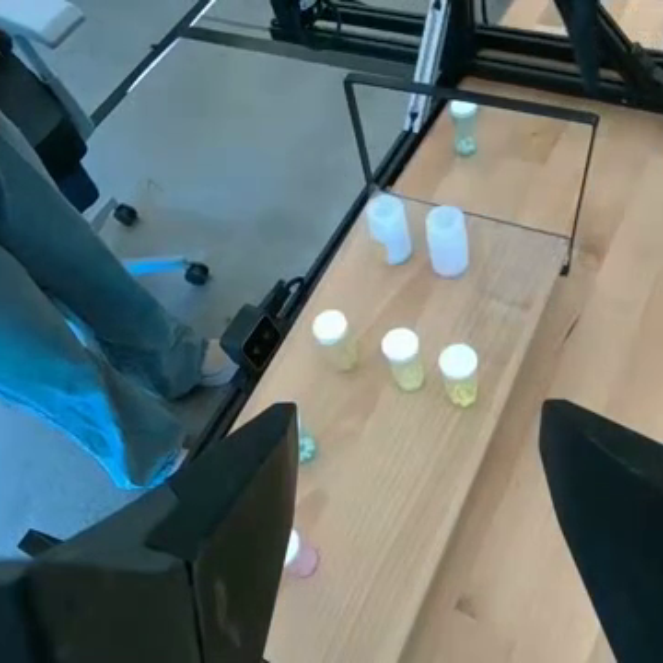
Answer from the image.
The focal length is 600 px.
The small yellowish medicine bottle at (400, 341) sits 32.5 centimeters from the gripper's fingertips.
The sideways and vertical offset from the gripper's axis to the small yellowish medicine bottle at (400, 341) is 1.0 centimeters to the right and 10.6 centimeters down.
